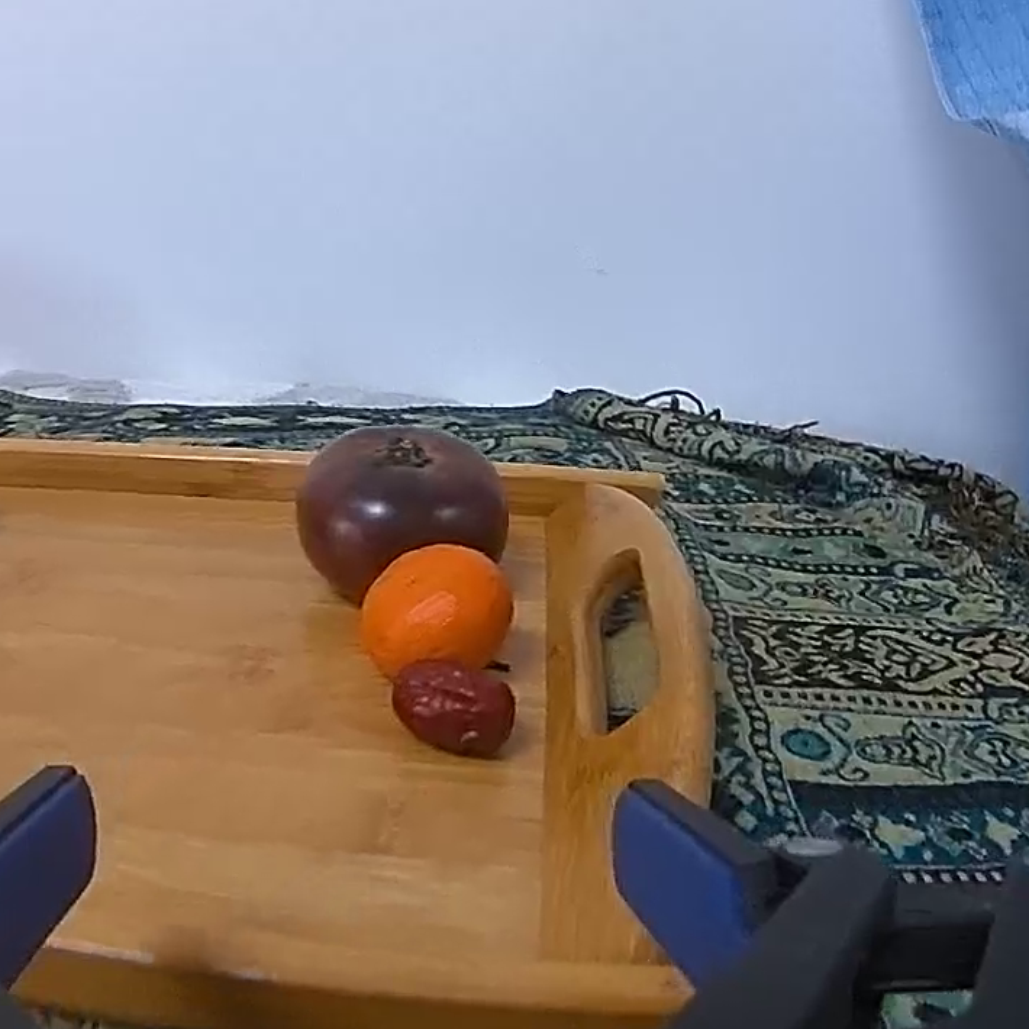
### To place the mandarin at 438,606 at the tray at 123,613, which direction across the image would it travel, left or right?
Left

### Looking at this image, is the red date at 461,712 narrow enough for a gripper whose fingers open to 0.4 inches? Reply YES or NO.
NO

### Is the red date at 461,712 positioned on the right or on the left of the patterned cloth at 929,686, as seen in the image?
Left

